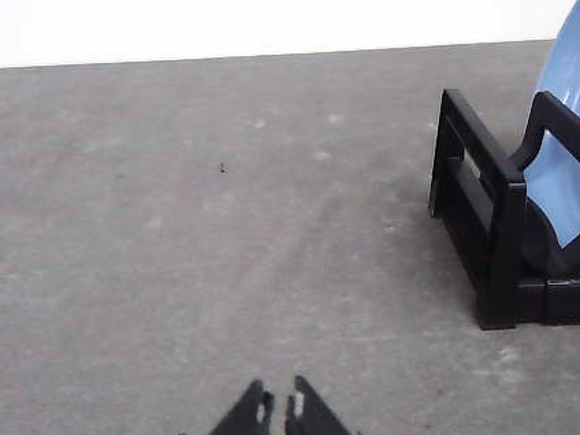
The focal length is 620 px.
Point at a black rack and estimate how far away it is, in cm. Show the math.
Location: (527, 278)
Edge pixels: (564, 106), (564, 323)
Size in the image = 323 - 106 = 217 px
Real size ≈ 11.6 cm
Distance from the camera = focal length × real size / size in the image = 620 × 11.6 / 217 = 33.1 cm
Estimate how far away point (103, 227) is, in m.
0.406
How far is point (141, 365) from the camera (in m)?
0.296
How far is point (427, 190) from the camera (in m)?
0.430
